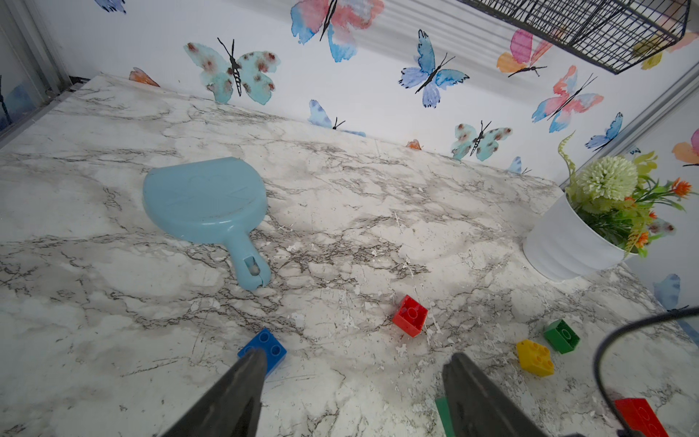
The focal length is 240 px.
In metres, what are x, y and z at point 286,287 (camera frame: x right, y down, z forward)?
(-0.078, 0.071, 0.288)

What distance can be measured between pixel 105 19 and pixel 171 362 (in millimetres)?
484

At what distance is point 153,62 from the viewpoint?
417mm

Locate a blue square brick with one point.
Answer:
(267, 346)

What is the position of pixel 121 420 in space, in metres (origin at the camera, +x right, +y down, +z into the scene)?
(-0.177, 0.141, 0.186)

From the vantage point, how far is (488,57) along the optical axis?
466 mm

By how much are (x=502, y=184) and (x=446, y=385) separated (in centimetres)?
65.8

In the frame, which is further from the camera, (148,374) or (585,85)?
(585,85)

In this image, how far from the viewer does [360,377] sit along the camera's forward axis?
0.255 meters

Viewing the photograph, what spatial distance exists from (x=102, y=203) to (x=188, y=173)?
0.302 ft

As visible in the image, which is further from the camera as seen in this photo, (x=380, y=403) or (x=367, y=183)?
(x=367, y=183)

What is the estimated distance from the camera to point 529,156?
0.646m

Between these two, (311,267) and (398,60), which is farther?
(398,60)

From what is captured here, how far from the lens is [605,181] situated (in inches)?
13.84

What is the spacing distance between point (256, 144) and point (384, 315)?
1.102 ft

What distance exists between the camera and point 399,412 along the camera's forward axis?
246mm

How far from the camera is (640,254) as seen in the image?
355 millimetres

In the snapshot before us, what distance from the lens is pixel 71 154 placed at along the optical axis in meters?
0.307
